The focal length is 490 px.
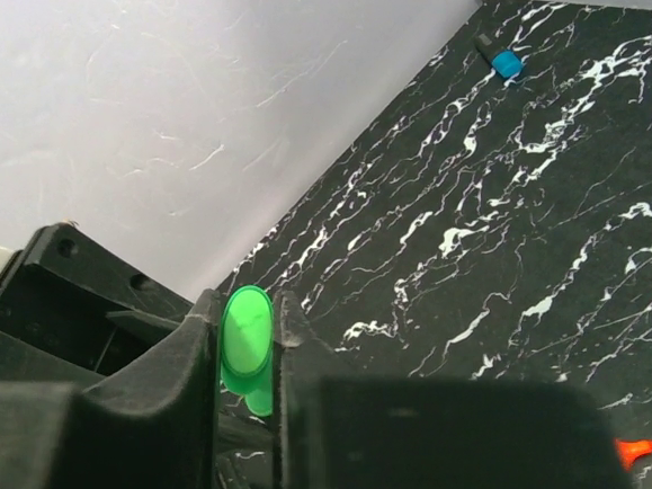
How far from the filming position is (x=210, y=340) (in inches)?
3.90

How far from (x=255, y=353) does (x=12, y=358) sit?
0.322 feet

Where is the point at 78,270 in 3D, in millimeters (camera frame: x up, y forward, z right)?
(-11, 186, -99)

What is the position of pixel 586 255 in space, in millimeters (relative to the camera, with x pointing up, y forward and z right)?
(-10, 477, 239)

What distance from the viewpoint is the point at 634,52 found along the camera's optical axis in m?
0.571

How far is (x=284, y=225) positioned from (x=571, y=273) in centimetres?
39.3

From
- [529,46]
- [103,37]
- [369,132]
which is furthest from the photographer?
[369,132]

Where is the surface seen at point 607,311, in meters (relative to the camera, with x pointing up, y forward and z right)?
(-0.057, 0.441, 0.238)

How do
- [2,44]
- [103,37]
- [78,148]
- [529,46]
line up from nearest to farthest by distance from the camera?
[2,44], [103,37], [78,148], [529,46]

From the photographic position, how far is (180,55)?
0.598m

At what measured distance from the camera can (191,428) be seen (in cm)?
7.2

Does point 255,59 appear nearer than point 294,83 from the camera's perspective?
Yes

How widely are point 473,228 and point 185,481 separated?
526mm

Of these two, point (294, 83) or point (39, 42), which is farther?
point (294, 83)

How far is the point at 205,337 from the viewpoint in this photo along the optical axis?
0.100 meters

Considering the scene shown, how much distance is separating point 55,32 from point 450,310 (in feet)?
1.734

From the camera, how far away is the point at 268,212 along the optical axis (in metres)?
0.756

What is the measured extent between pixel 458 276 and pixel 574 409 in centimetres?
51.5

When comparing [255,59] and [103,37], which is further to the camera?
[255,59]

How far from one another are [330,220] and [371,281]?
0.132 metres

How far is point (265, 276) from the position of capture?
0.700 metres

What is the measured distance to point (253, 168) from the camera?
2.373 feet

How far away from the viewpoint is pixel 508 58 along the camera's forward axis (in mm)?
651
